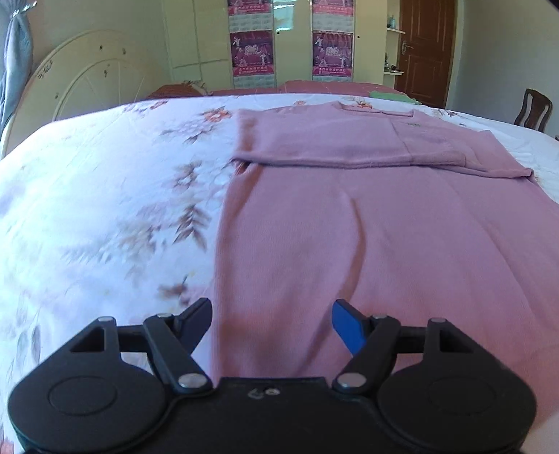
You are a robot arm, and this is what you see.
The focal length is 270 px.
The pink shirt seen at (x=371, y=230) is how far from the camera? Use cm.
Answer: about 21.9 cm
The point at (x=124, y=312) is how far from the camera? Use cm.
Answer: about 16.1 cm
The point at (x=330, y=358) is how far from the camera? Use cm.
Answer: about 13.9 cm
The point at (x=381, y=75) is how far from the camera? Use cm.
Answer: about 223.0 cm
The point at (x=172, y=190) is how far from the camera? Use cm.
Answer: about 27.6 cm
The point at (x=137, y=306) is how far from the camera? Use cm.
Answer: about 16.6 cm
